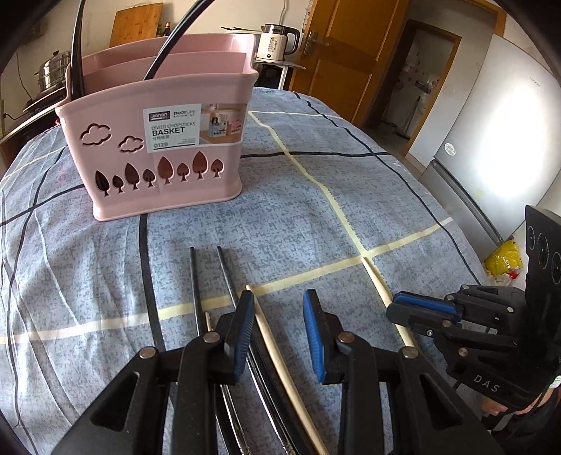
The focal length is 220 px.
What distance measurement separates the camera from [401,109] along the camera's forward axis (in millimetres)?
2630

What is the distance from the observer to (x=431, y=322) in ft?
0.366

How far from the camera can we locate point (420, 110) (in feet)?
8.562

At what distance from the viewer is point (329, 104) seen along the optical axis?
131.1 cm

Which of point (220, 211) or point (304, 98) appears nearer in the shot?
point (220, 211)

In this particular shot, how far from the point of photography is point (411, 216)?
226 mm

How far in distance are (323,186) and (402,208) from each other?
0.109 meters

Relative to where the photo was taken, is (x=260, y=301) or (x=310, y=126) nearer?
(x=260, y=301)

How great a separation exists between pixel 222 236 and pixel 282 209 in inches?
2.28

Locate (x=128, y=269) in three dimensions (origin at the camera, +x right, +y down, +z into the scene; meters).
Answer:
(-0.103, 0.020, 0.123)

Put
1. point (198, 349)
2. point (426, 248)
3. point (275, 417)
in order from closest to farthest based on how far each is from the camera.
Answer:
point (198, 349), point (275, 417), point (426, 248)

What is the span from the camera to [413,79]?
7.149ft

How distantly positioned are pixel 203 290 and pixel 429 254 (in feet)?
0.743

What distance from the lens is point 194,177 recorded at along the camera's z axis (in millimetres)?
158

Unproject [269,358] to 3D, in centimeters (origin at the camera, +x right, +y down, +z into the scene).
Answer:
(-0.5, 6.9, 11.3)

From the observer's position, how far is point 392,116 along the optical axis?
8.864 ft

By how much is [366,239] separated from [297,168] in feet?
0.360

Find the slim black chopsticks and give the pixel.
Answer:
(195, 280)

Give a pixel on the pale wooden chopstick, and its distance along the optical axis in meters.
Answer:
[270,336], 0.119 meters
